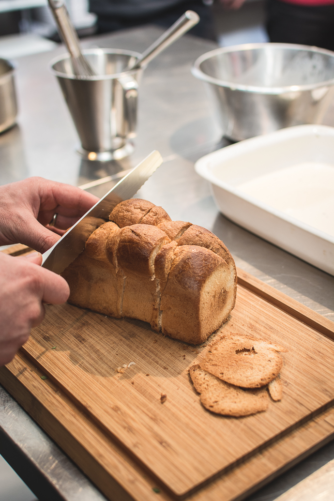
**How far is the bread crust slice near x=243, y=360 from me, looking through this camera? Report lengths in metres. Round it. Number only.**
0.74

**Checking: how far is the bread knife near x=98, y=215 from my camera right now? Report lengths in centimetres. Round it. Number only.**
82

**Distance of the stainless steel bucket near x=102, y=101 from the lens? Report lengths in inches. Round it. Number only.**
44

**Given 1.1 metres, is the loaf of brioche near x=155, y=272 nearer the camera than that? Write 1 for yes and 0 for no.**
1

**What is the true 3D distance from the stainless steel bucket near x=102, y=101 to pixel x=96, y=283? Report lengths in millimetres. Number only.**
427

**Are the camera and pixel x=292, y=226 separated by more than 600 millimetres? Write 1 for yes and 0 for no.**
1

